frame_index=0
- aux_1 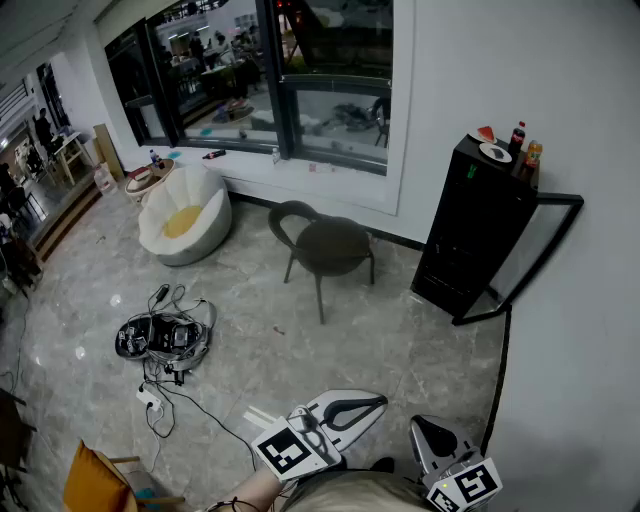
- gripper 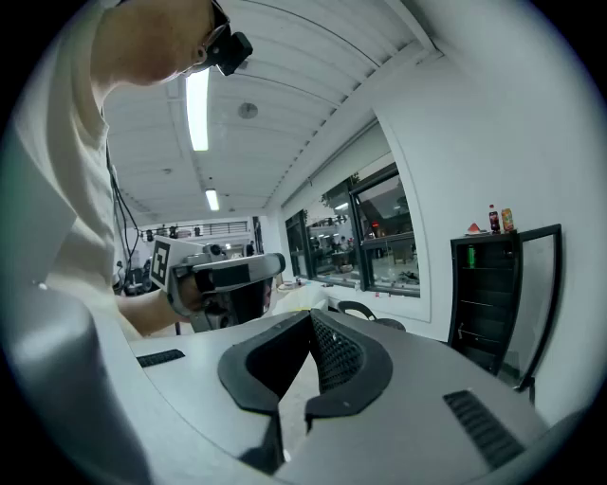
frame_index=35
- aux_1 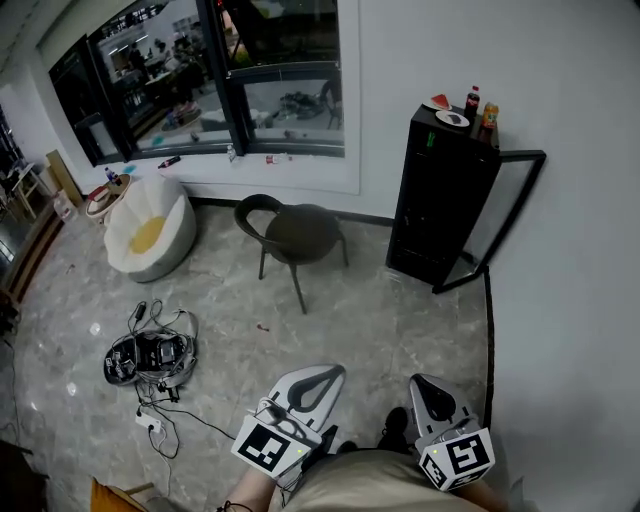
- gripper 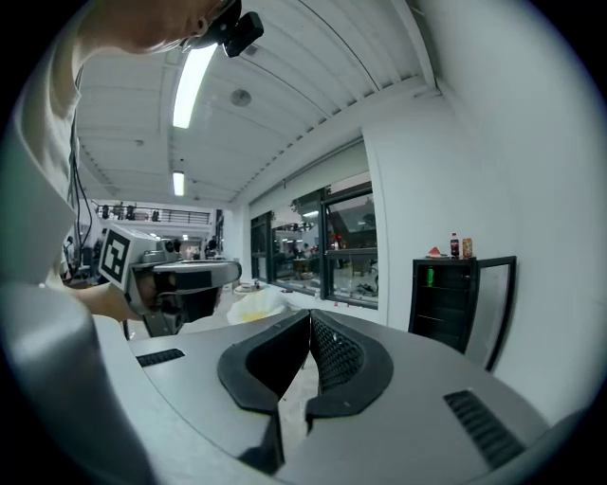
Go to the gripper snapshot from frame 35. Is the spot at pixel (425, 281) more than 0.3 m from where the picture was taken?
yes
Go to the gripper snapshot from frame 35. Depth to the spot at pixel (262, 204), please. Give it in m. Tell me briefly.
I'd say 3.28 m.
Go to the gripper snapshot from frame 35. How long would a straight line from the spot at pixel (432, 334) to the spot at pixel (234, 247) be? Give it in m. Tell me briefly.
4.43 m
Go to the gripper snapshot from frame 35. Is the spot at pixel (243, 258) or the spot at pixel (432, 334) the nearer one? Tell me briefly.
The spot at pixel (432, 334) is in front.
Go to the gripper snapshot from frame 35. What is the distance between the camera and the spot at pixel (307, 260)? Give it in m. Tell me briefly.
The camera is 2.35 m from the spot at pixel (307, 260).
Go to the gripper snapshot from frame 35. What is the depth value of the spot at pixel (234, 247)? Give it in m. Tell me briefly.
Somewhere near 3.87 m.
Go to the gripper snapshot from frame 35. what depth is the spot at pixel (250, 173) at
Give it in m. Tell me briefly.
Around 2.87 m.
